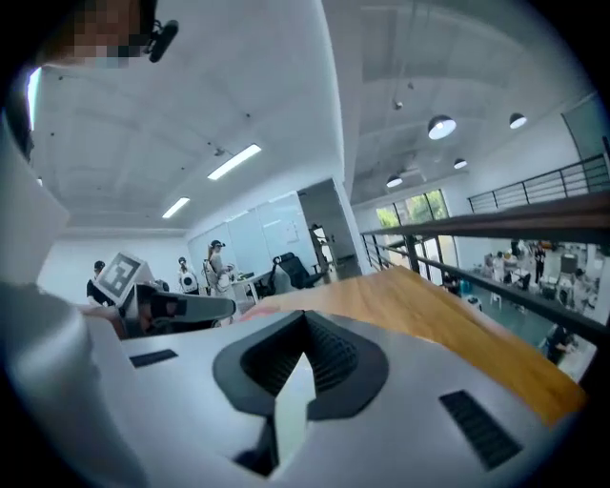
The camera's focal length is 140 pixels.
Prompt: How far does the camera sit from the surface at column 365, row 188 (m)?
Response: 5.16 m or so.

Prompt: Can you tell if the surface at column 304, row 369 is more than 0.53 m away from the camera?
Response: no

Prompt: If you measured from the camera, would the surface at column 329, row 160 or the surface at column 414, row 322 be closer?
Response: That's the surface at column 414, row 322.

Prompt: The surface at column 391, row 279 — depth (m)?
Response: Maybe 0.65 m.

Prompt: How far back from the lens is the surface at column 227, row 228 (m)?
Response: Looks like 3.60 m.

Prompt: Depth reading at the surface at column 401, row 217 (m)?
Response: About 5.40 m.

